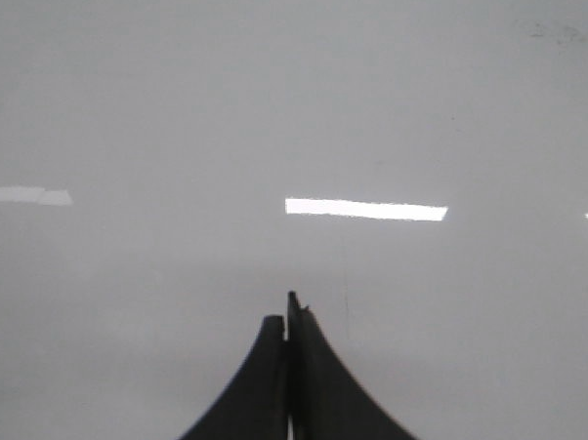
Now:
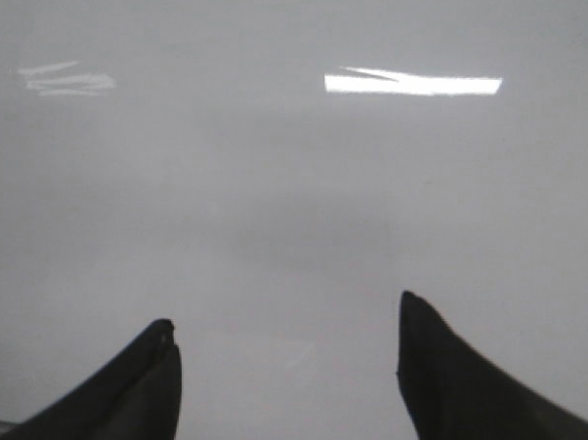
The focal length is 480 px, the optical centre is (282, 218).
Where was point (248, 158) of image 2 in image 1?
[189, 134]
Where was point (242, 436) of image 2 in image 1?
out of view
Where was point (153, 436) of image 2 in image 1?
on the gripper
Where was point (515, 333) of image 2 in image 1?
[482, 330]
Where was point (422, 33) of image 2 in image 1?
[366, 15]
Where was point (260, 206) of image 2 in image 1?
[199, 185]
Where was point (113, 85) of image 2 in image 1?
[51, 58]
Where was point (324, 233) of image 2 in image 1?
[269, 216]
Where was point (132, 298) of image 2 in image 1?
[40, 301]
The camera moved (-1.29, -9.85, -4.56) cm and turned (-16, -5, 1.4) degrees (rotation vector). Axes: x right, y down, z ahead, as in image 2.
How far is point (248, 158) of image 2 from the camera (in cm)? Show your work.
Match in image 1: (189, 134)
Lens distortion: small
Corrected for the turn = (189, 134) rotated by (16, 5, -1.4) degrees = (222, -11)
Shift in y = -11 − 158 = -169 px
Pixels from centre = -11 − 218 = -229 px
Depth = (focal length × move down − pixels from centre × move ahead) ÷ shift = (480 × (-9.85) − (-229) × (-4.56)) ÷ (-169) = (-4728 − 1044.24) ÷ (-169) = -5772.24 ÷ (-169) = 34.2 cm
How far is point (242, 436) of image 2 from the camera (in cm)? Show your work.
Match in image 1: out of view, so can't triangulate
Depth by eye ≈ 40.8 cm
